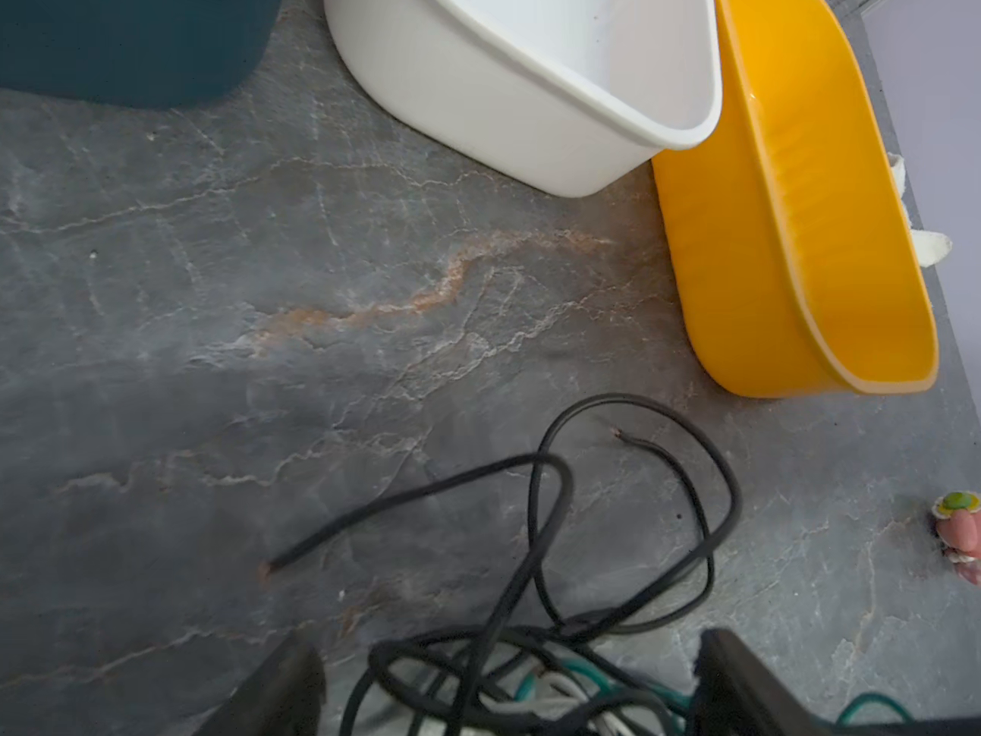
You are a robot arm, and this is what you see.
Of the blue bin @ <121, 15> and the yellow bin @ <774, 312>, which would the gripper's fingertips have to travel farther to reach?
yellow bin
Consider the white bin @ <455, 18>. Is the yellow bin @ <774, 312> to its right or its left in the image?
right
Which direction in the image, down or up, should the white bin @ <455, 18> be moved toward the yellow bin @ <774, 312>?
down
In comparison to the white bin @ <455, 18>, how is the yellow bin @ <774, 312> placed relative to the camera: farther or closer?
farther
